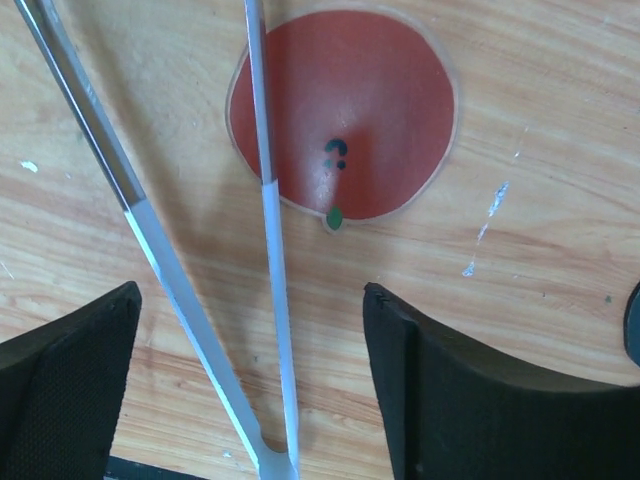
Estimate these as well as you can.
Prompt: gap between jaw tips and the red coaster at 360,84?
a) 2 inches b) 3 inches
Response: b)

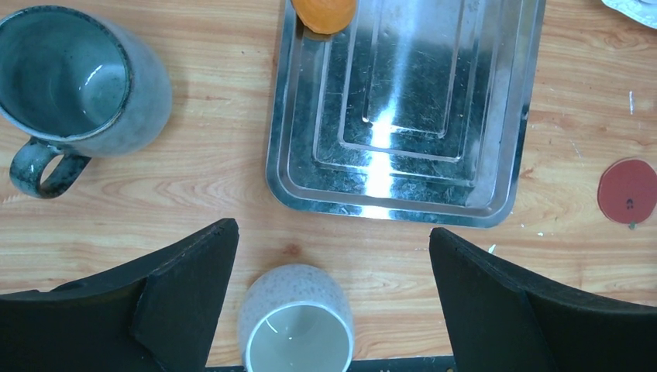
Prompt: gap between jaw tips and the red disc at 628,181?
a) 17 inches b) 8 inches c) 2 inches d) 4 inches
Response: a)

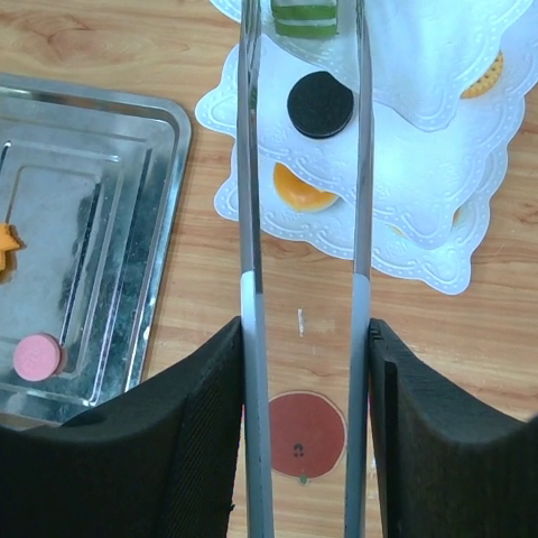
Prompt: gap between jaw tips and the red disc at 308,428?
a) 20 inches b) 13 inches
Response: b)

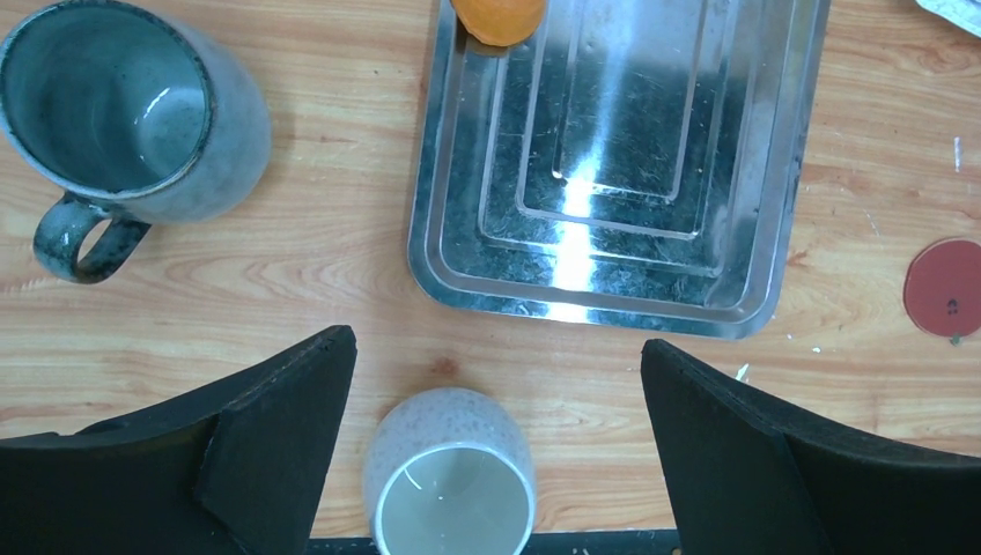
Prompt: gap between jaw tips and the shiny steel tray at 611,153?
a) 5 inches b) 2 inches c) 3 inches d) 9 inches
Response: d)

